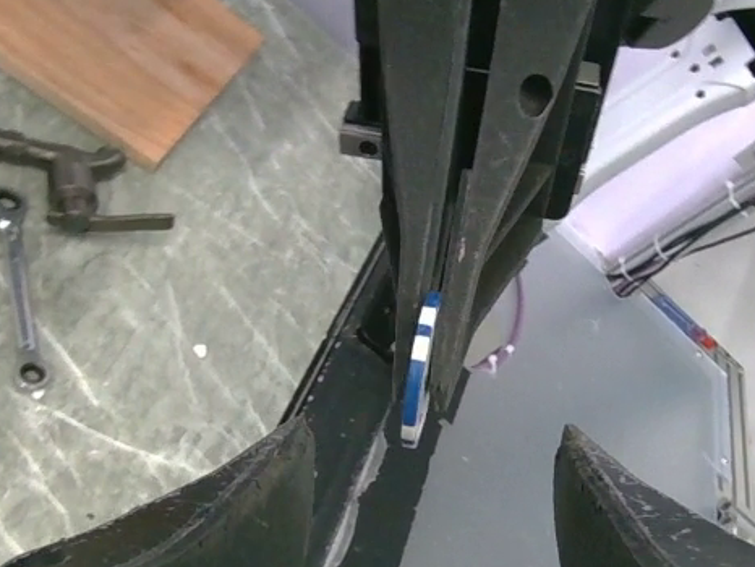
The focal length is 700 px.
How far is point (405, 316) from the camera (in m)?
0.178
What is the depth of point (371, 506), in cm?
51.3
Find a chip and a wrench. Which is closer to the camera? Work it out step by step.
Chip: at (422, 365), depth ≈ 16.6 cm
Wrench: at (21, 300), depth ≈ 41.9 cm
Comparison: 16.6 < 41.9
Closer to the camera: chip
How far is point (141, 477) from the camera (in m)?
0.421
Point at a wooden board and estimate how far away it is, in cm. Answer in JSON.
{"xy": [70, 33], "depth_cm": 51.8}
